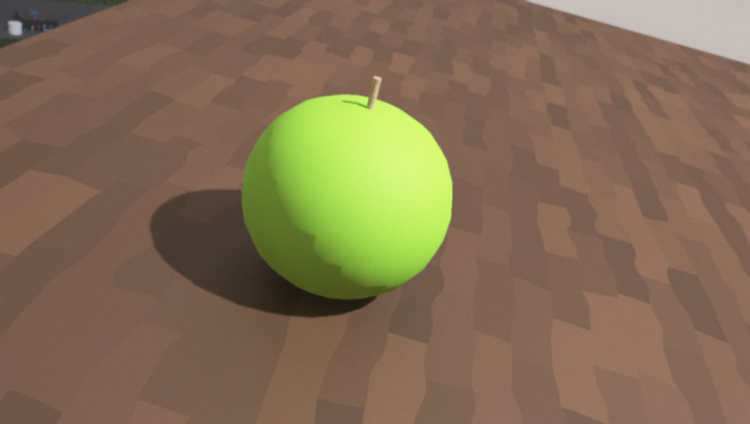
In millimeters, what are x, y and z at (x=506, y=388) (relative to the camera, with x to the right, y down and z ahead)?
(41, 56, 210)

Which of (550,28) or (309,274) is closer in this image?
(309,274)

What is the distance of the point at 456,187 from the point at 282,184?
14.8 cm

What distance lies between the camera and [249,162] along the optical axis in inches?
8.34

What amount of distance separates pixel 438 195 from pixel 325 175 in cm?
3.7

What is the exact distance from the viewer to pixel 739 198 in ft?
1.34

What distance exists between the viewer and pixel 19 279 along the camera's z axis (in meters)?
0.20

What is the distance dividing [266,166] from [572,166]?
0.24 m

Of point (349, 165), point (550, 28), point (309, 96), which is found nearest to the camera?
point (349, 165)

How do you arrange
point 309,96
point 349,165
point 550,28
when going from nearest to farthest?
1. point 349,165
2. point 309,96
3. point 550,28

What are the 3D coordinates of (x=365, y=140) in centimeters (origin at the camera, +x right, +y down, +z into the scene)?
(-0.3, -2.1, 19.6)

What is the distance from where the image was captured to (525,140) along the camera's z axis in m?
0.41

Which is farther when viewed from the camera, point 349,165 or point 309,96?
point 309,96

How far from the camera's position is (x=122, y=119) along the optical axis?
30.4 centimetres

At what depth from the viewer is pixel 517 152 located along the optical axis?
0.39 metres

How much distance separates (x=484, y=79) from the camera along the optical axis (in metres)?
0.50

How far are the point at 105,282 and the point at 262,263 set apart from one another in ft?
0.17

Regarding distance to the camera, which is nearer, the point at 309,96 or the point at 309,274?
the point at 309,274

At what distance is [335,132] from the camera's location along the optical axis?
19.6 cm

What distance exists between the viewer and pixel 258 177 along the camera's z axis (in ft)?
0.66

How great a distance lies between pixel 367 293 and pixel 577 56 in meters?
0.50

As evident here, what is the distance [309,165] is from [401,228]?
3.3 cm

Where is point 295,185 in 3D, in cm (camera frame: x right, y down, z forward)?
(-2.3, -0.8, 19.3)
